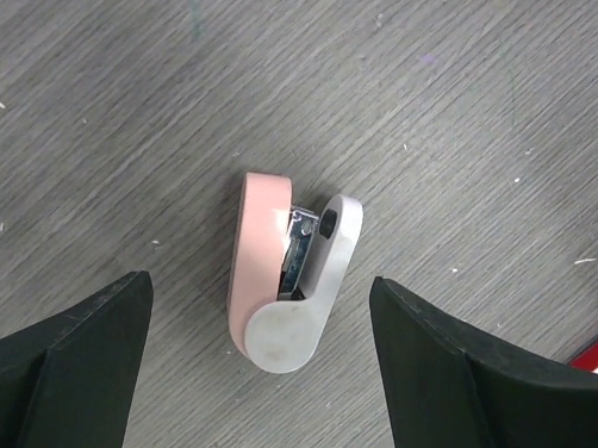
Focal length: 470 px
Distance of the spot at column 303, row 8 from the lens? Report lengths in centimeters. 17
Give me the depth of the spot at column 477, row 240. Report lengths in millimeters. 199
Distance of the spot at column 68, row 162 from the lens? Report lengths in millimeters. 160
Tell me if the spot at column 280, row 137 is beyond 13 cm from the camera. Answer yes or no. Yes.
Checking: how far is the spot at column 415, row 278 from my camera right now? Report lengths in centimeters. 20
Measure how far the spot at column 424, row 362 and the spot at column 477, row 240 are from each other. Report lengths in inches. 4
